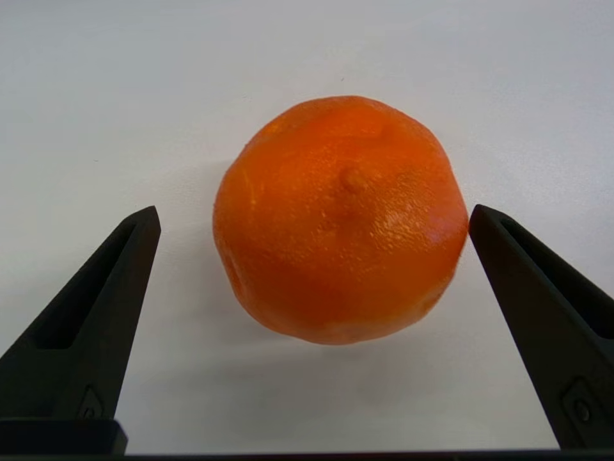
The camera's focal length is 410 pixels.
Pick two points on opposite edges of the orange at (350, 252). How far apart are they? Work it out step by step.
Real size: about 5.8 cm
Edge pixels: (296, 105), (381, 336)
Apparent size = sqrt((381 - 296)^2 + (336 - 105)^2) = 246 px
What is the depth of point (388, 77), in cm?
17.8
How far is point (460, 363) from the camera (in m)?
0.17
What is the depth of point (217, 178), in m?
0.17
